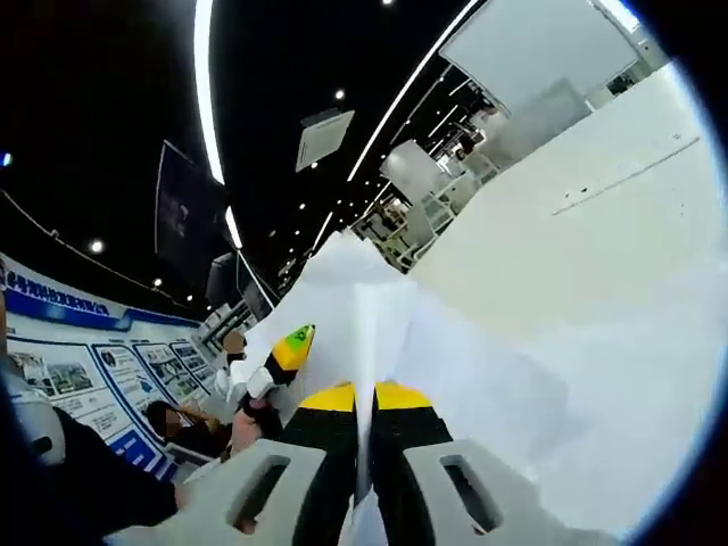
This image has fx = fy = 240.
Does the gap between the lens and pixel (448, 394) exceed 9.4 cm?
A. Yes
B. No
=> A
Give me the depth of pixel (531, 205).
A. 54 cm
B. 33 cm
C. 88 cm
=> B
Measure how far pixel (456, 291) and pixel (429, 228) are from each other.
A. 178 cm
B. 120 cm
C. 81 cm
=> A
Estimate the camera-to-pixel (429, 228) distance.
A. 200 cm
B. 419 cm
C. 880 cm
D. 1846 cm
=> A
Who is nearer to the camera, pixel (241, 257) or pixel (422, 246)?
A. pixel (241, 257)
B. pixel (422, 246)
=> A
